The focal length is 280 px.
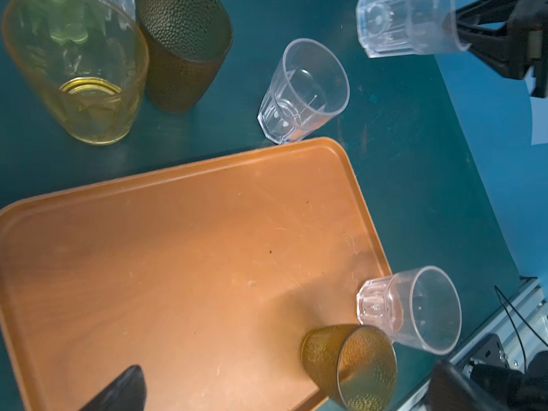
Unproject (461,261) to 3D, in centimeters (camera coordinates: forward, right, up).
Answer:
(46.8, 32.5, -9.1)

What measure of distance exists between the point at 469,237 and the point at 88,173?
22.65 inches

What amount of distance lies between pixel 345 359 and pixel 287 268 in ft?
0.36

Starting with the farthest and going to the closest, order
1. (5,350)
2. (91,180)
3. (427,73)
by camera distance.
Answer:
(427,73) → (91,180) → (5,350)

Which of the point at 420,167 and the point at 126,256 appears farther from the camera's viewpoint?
the point at 420,167

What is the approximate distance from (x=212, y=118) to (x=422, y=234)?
356 millimetres

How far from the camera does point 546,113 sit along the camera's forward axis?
48.7 centimetres

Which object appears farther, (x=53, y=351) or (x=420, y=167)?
(x=420, y=167)

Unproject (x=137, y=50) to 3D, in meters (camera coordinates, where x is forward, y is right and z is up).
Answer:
(0.229, -0.106, 0.112)

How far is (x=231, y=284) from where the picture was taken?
29.3 centimetres

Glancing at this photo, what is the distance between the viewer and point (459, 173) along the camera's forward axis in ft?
1.73

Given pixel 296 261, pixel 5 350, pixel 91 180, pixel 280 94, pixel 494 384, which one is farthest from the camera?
pixel 494 384

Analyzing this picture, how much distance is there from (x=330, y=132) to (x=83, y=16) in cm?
29.2

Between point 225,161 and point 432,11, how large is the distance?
0.758 feet

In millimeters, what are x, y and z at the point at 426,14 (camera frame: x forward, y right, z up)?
(237, 130, 150)

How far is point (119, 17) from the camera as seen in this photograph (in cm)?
22.3

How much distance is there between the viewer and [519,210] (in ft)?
1.79

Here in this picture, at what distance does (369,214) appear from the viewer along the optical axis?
0.39 meters

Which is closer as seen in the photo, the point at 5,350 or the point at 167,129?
the point at 5,350

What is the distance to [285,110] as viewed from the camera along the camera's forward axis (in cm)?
31.0

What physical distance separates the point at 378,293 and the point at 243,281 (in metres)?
0.16

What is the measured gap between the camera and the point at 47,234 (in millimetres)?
241

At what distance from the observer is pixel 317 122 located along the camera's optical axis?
12.21 inches
